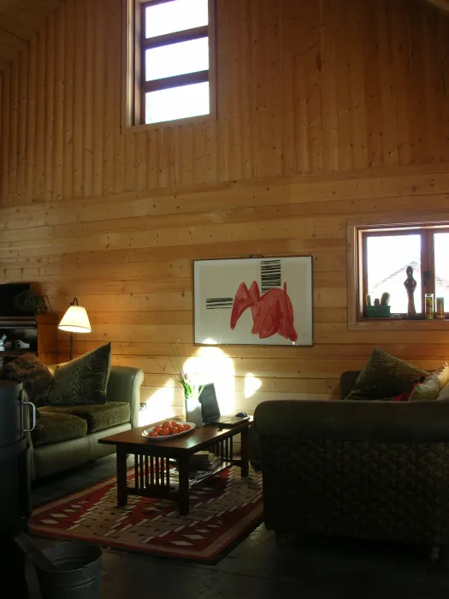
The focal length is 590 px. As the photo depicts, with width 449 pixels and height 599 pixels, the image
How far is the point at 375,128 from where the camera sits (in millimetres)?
5027

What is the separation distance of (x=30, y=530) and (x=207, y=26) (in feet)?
15.6

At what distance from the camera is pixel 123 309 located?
234 inches

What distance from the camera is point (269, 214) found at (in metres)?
5.36

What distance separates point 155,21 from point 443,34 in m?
2.93

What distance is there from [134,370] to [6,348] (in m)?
1.52

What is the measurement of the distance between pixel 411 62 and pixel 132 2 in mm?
2990

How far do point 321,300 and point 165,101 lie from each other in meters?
2.66

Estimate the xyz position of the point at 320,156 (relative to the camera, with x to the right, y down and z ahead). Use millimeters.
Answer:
(849, -1269, 5203)

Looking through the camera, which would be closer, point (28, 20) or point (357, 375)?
point (357, 375)

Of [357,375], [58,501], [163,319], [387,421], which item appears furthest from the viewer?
[163,319]

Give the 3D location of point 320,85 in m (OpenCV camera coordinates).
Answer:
(0.85, -1.90, 5.22)

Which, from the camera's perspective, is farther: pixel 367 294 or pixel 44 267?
pixel 44 267

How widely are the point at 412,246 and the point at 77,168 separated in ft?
11.5

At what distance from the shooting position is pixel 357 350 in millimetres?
5020

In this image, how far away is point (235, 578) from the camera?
2709mm

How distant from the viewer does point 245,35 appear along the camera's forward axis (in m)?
5.52

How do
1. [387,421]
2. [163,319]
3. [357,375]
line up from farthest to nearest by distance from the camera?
[163,319] > [357,375] > [387,421]

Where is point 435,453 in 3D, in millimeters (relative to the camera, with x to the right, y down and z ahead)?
(995, 727, 2768)

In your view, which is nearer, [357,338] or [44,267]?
[357,338]

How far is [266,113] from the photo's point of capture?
5.41 meters

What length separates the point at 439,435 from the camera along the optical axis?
273 centimetres

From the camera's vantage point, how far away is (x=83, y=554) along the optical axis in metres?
2.42
